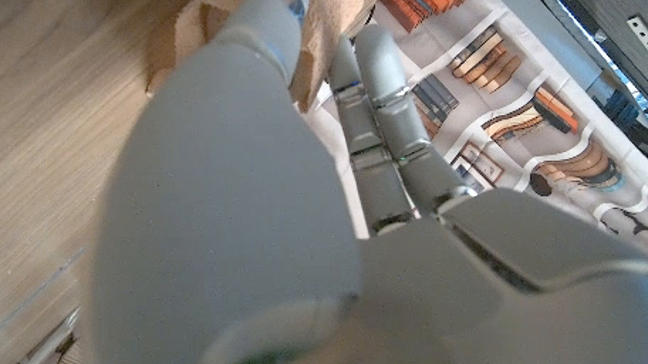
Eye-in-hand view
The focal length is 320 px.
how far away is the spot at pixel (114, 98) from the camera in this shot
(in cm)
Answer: 17.2 centimetres or so.
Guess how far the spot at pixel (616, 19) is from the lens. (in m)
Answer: Roughly 1.410 metres.
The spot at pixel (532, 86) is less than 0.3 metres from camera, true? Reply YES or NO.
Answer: NO
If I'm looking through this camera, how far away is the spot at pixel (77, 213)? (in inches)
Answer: Somewhere near 10.2 inches.
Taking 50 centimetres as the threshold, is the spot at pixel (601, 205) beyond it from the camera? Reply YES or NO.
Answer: YES
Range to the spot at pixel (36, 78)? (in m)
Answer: 0.119 metres from the camera.
